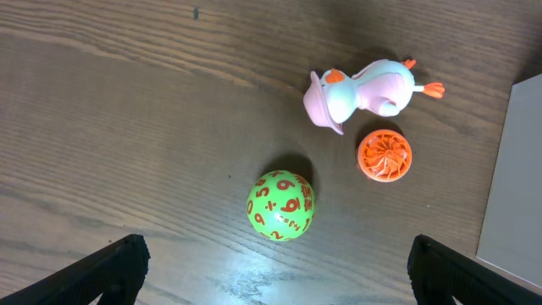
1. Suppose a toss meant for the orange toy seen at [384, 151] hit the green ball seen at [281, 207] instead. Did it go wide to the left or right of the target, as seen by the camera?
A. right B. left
B
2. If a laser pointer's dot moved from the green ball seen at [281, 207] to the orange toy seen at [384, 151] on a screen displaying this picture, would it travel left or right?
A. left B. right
B
